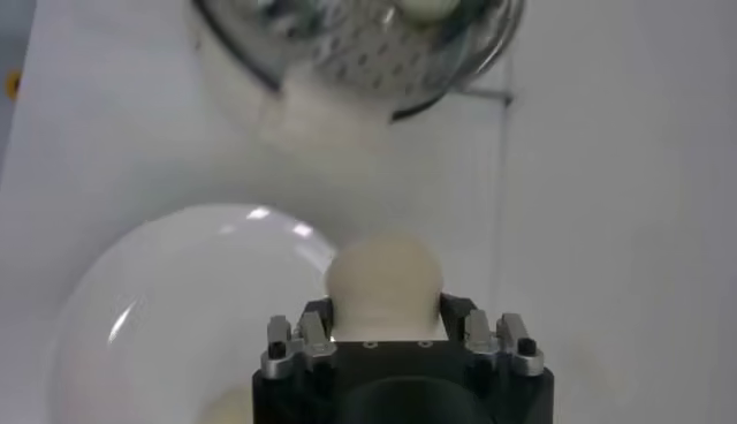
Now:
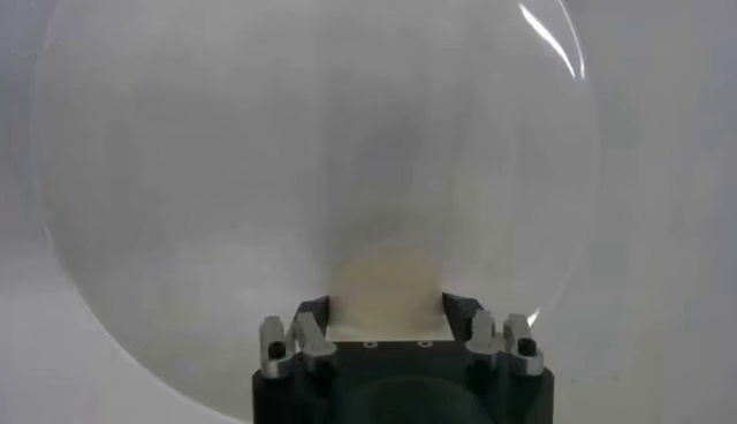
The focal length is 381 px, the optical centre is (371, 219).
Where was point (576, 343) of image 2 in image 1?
out of view
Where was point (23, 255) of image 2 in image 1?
[20, 398]
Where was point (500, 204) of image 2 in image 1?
hidden
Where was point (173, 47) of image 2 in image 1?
[139, 285]
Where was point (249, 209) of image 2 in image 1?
[166, 369]
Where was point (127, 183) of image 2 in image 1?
[98, 356]
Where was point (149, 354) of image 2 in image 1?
out of view
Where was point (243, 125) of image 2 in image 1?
[171, 323]
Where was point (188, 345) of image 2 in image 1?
out of view
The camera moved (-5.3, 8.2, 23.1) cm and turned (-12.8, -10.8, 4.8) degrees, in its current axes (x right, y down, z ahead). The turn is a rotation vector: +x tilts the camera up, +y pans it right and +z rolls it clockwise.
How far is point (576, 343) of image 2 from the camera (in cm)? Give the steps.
Same point in image 1: out of view, so can't triangulate
Depth ≈ 29.2 cm
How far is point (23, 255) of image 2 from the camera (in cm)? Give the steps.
Same point in image 1: (20, 398)
Lens distortion: small
Without the rotation = (20, 398) rotated by (12.8, 10.8, -4.8) degrees = (162, 307)
Disparity in x = 162 - 23 = 139 px
Pixels from centre = 162 - 371 = -209 px
Depth = (focal length * move right - pixels from centre * move ahead) / disparity = (381 * (-5.3) - (-209) * 23.1) / 139 = (-2019.3 - (-4827.9)) / 139 = 2808.6 / 139 = 20.2 cm
